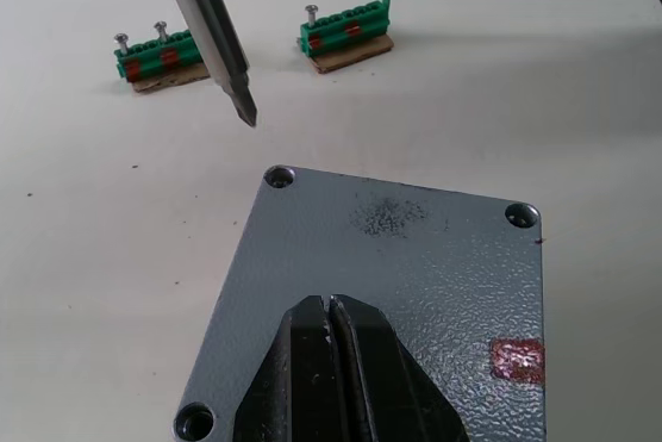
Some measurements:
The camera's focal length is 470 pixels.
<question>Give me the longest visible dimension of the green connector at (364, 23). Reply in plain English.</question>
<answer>Roughly 1.8 inches at its longest.</answer>
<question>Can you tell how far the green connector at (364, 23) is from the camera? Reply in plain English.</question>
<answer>The camera is 9.0 inches from the green connector at (364, 23).</answer>
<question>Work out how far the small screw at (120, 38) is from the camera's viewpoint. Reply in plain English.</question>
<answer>The small screw at (120, 38) sits about 8.6 inches away.</answer>
